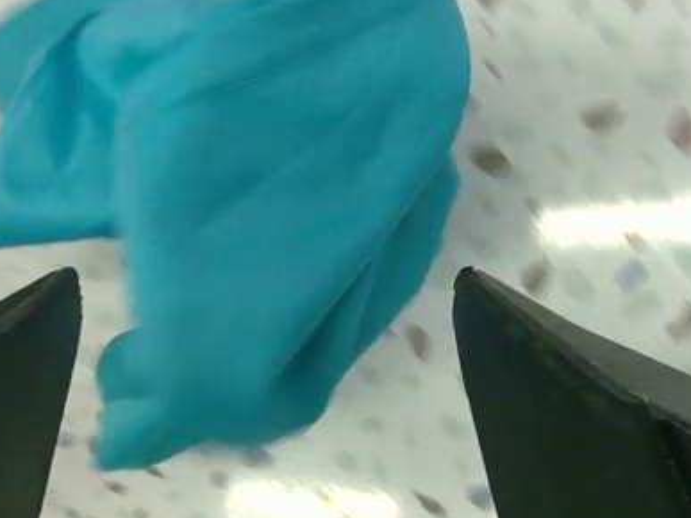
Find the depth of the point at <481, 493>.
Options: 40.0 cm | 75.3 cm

40.0 cm

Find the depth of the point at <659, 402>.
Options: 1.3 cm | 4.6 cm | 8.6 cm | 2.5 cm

8.6 cm

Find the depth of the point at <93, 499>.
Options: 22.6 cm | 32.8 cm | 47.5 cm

47.5 cm

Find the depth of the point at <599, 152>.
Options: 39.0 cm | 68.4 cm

39.0 cm

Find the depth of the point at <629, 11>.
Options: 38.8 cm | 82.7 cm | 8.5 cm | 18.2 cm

38.8 cm

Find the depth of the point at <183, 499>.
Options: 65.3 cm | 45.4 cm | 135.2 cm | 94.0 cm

45.4 cm

